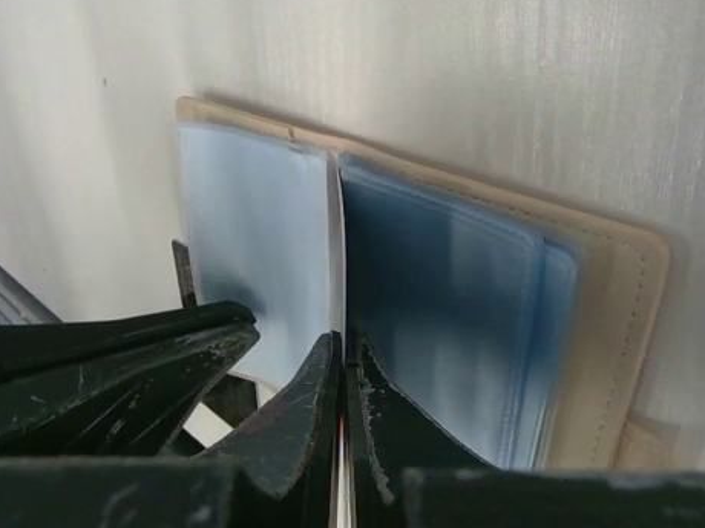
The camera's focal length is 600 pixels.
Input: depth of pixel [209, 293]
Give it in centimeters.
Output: Looks like 22.5 centimetres.
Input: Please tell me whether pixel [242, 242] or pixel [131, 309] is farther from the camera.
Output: Pixel [131, 309], I'd say.
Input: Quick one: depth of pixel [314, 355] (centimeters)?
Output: The camera is 12.4 centimetres from pixel [314, 355].
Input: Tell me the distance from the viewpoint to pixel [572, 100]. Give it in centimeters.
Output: Its depth is about 11.0 centimetres.
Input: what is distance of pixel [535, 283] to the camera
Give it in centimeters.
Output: The depth is 12.5 centimetres.
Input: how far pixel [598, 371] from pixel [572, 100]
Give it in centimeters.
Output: Straight line: 5.5 centimetres.
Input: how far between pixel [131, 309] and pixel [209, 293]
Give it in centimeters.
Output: 12.1 centimetres or so.
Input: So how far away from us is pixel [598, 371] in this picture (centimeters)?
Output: It's about 12.2 centimetres away.
